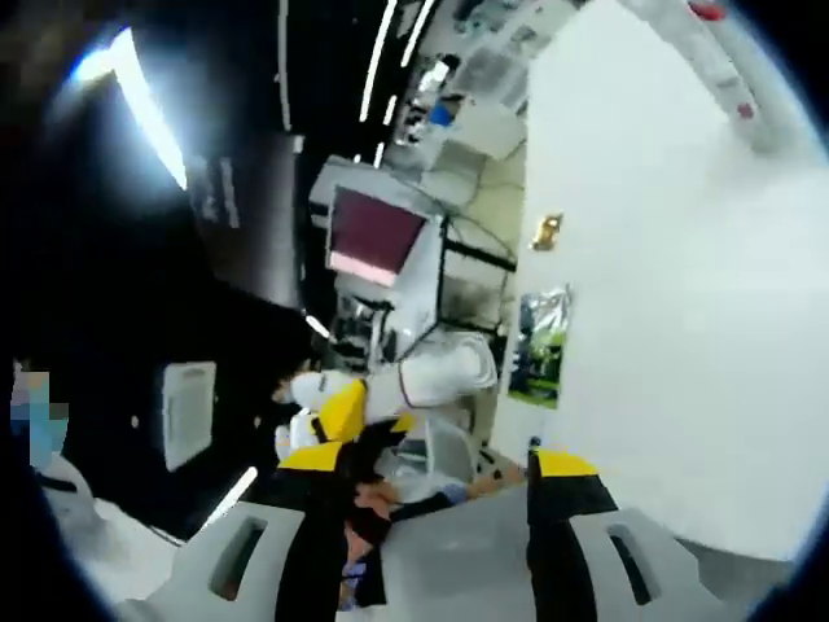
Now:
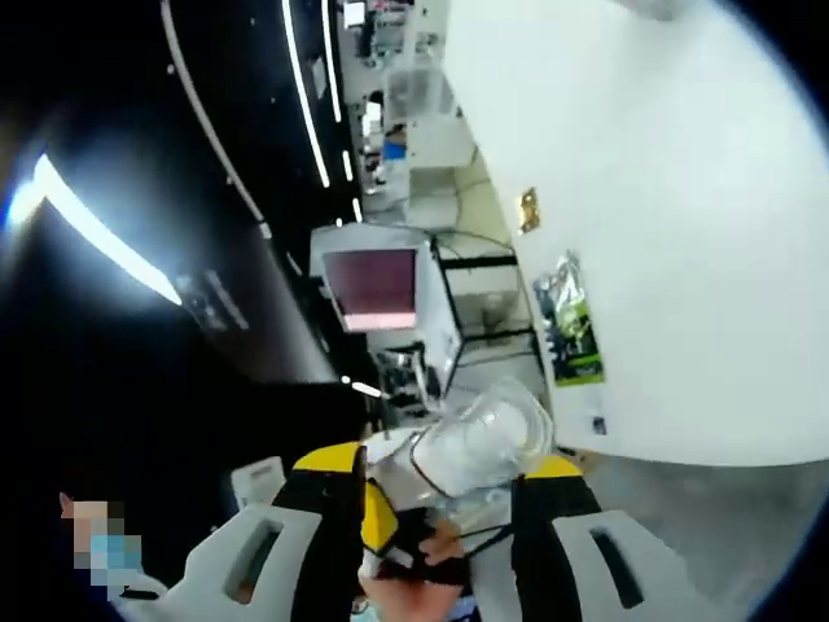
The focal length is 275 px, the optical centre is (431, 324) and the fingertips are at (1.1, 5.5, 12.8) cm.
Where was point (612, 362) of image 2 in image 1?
[568, 395]
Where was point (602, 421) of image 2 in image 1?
[539, 443]
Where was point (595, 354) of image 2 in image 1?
[554, 382]
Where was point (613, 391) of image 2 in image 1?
[560, 420]
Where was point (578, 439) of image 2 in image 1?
[510, 451]
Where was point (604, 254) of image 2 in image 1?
[600, 302]
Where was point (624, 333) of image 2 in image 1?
[590, 375]
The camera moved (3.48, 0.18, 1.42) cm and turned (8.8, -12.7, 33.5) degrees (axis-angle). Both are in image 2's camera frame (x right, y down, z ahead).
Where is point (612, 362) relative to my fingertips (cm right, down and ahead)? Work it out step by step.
Match in image 1: (568, 395)
Lens distortion: too large to triangulate
Depth by eye ≈ 23.5 cm
Right of the camera ≈ 18.3 cm
Down from the camera ≈ 3.8 cm
From the fingertips = (right, down, depth) − fingertips = (18.3, 3.8, 23.5) − (1.1, 5.5, 12.8) = (17.2, -1.7, 10.7) cm
Between the fingers? no
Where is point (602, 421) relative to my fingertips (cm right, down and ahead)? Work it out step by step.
Match in image 1: (539, 443)
Lens distortion: too large to triangulate
Depth by eye ≈ 24.9 cm
Right of the camera ≈ 19.0 cm
Down from the camera ≈ 10.8 cm
From the fingertips = (right, down, depth) − fingertips = (19.0, 10.8, 24.9) − (1.1, 5.5, 12.8) = (17.9, 5.3, 12.1) cm
Between the fingers? no
